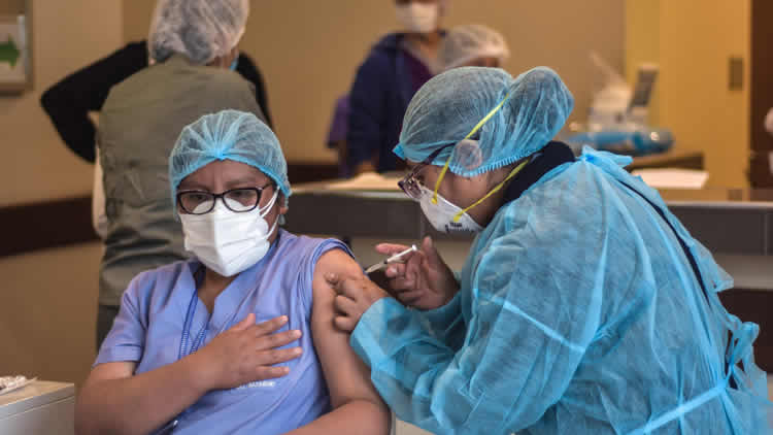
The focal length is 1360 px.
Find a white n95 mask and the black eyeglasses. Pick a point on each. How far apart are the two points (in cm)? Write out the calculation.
White n95 mask: pixel (228, 237), depth ≈ 193.0 cm
Black eyeglasses: pixel (227, 197), depth ≈ 195.9 cm
Offset across the image ≈ 5.8 cm
Depth offset = 195.9 − 193.0 = 2.9 cm
Straight-line distance = √(offset across the image² + depth offset²) = √(5.8² + 2.9²) = 6.5 cm
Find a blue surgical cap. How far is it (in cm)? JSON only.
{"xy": [472, 104], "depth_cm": 176.3}
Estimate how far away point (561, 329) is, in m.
1.66
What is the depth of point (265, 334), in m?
1.85
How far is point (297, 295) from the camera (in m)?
1.91
